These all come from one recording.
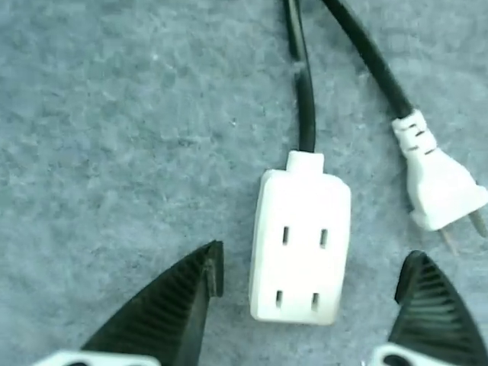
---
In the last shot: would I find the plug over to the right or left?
Right

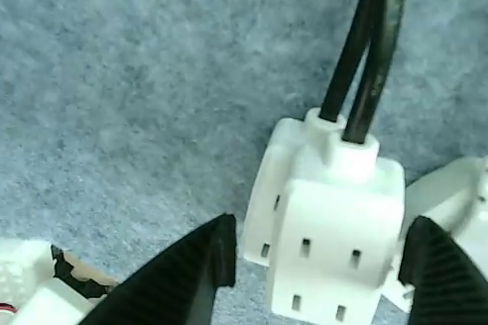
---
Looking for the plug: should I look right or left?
Right

